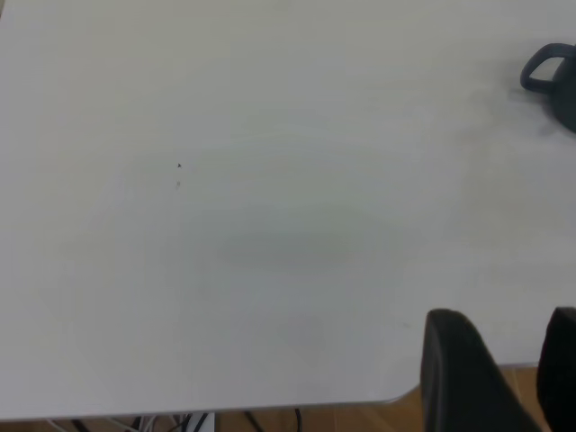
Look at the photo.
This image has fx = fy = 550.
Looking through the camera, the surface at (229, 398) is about 45.5 cm away.
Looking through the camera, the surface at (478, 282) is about 49.4 cm away.
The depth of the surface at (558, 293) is 48.8 cm.
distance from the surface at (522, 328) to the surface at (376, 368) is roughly 13.1 cm
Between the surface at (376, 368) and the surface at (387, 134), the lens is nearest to the surface at (376, 368).
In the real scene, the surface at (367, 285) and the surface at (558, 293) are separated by 16.6 cm, point to point.
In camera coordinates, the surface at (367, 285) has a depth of 49.4 cm.
